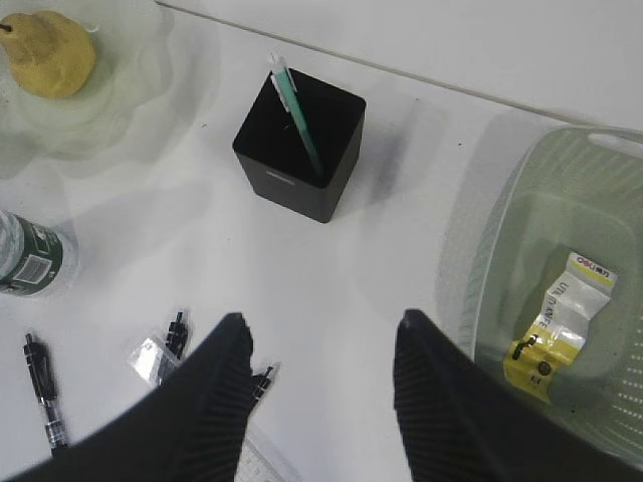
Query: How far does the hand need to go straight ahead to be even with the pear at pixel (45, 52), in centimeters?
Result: ~34.3 cm.
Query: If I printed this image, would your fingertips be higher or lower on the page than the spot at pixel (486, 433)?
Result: Higher.
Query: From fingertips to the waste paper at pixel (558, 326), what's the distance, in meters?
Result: ~0.318 m.
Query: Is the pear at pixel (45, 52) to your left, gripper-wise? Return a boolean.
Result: True
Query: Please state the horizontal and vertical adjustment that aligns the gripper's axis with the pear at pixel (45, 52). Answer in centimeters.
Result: Left 22.1 cm, up 3.0 cm.
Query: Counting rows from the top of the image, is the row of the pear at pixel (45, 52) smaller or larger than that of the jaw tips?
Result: Smaller.
